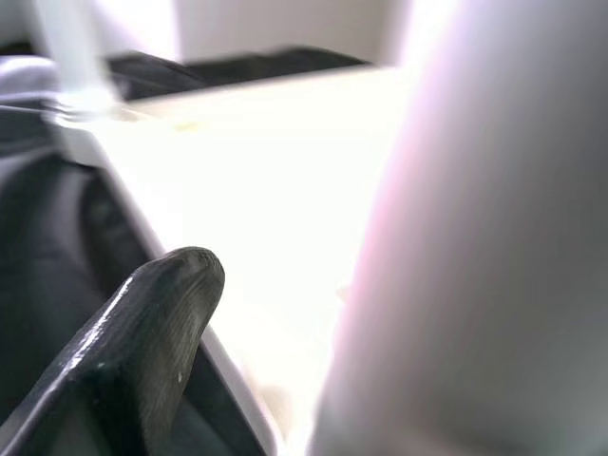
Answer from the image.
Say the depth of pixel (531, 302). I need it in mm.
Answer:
Pixel (531, 302) sits about 68 millimeters away.
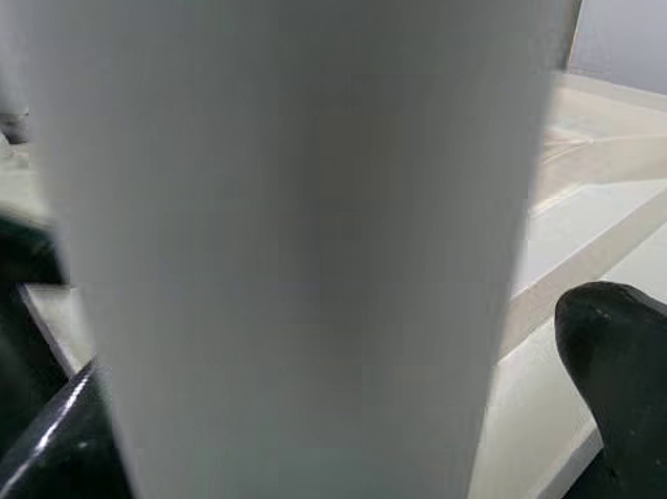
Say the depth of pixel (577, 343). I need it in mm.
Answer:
Pixel (577, 343) sits about 86 millimeters away.
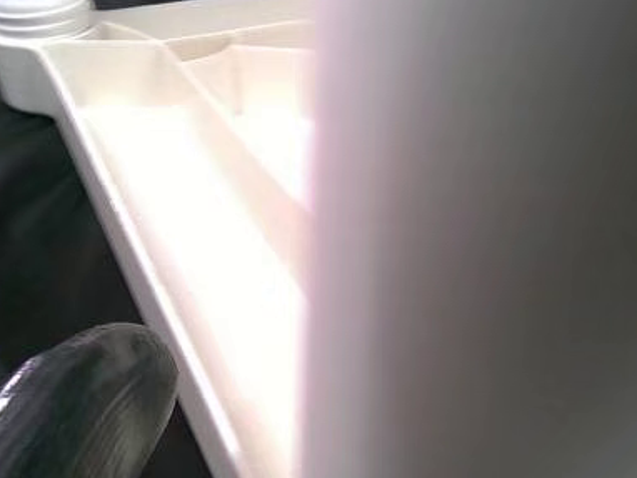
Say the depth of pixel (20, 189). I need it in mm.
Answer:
Pixel (20, 189) sits about 309 millimeters away.
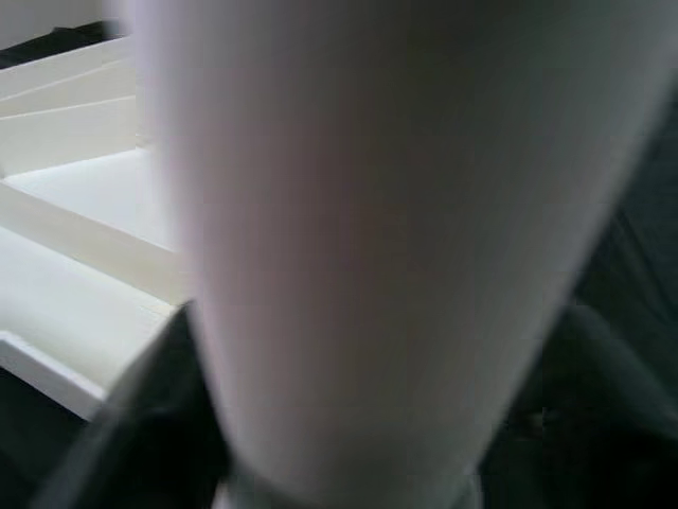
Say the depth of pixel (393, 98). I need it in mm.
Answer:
Pixel (393, 98) sits about 44 millimeters away.
